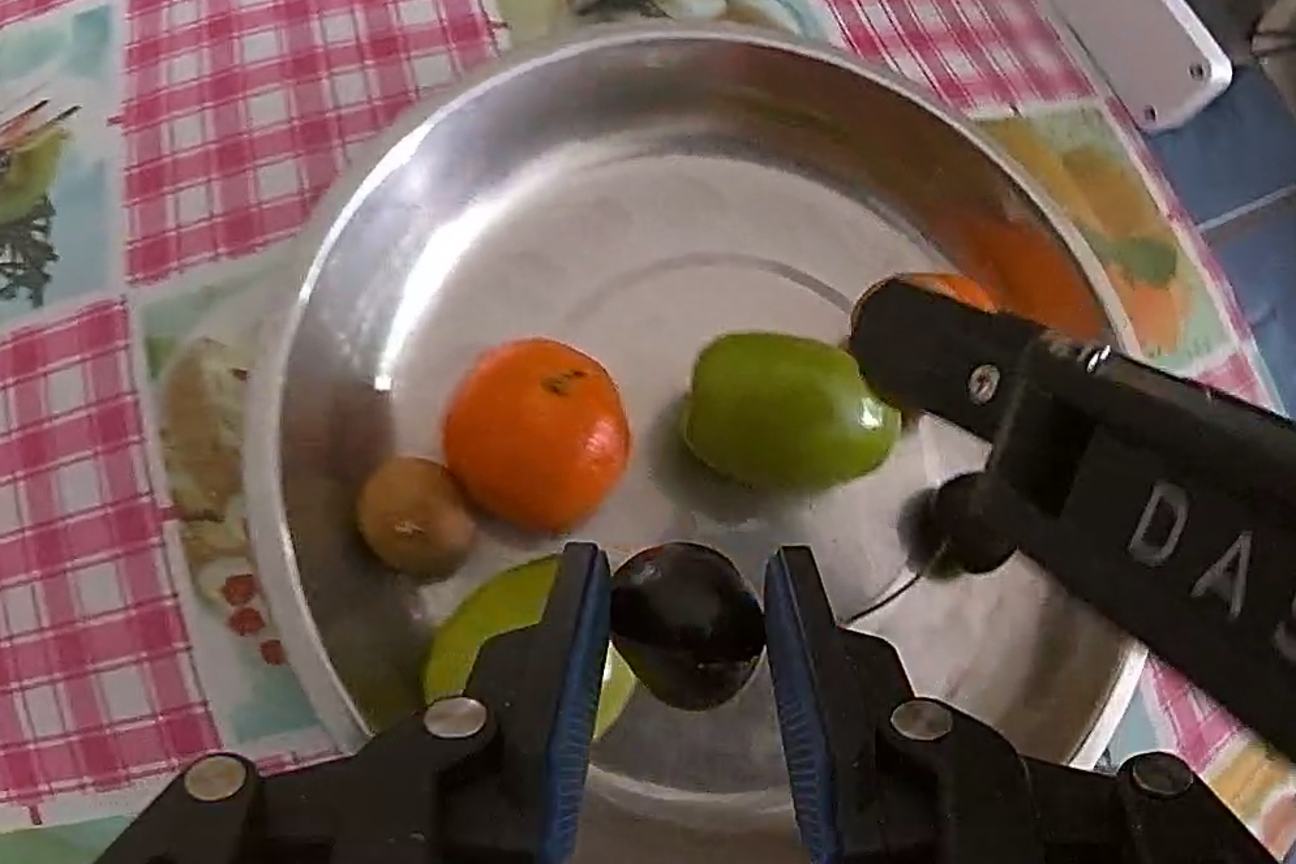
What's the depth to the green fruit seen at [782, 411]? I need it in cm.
approx. 17.8 centimeters

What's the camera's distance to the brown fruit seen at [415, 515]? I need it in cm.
approx. 16.0 centimeters

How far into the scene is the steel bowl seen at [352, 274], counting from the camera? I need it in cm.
approx. 17.4 centimeters

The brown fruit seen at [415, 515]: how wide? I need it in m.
approx. 0.027 meters

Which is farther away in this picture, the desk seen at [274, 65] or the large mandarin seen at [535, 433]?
the desk

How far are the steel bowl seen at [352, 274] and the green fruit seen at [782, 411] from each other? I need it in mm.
approx. 104 millimeters

